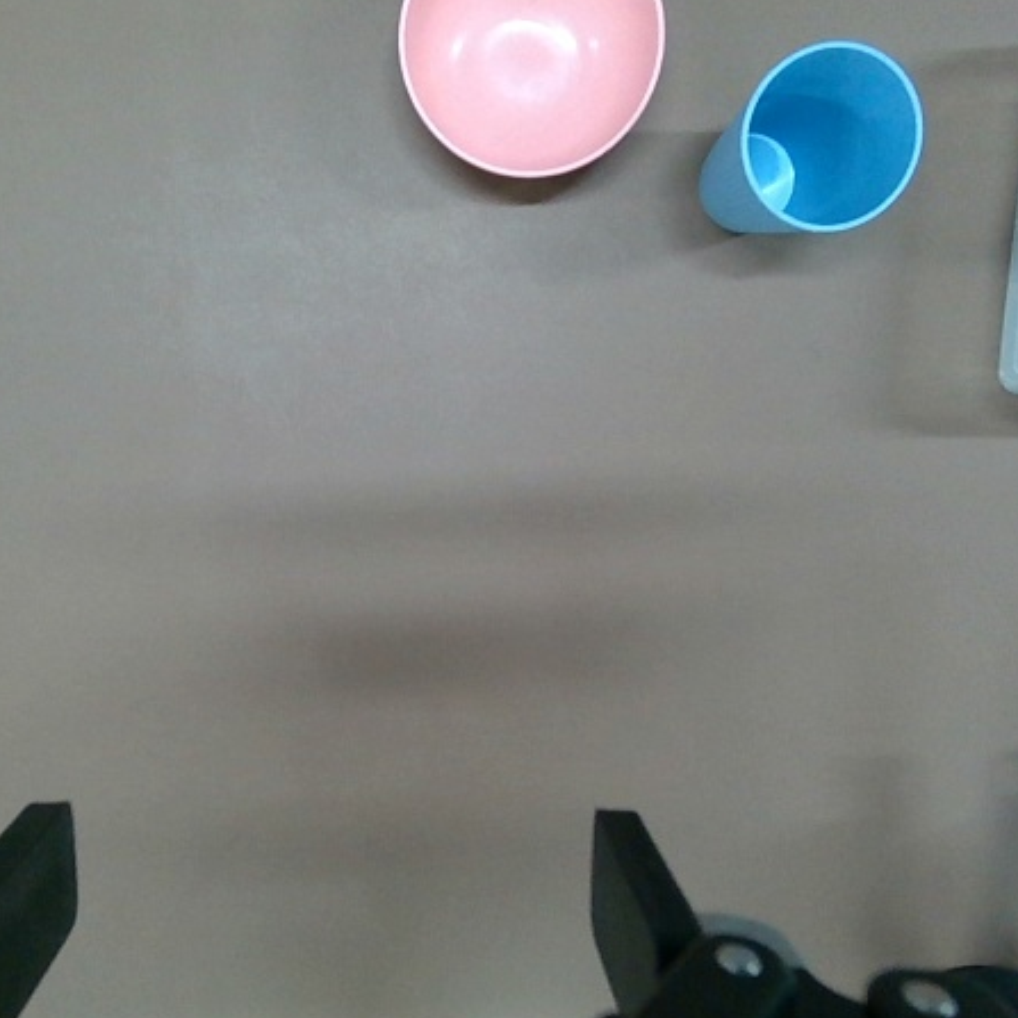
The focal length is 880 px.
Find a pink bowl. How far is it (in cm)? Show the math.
Position in the image: (527, 53)
Edge pixels: (401, 67), (659, 67)
Apparent size = 659 - 401 = 258 px
Actual size ≈ 13.4 cm
Distance = focal length · actual size / apparent size = 880 · 13.4 / 258 = 45.7 cm
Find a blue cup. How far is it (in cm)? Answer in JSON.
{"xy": [821, 151], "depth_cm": 47.5}
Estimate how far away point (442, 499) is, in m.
0.543
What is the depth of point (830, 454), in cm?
53.6
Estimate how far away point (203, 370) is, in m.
0.533
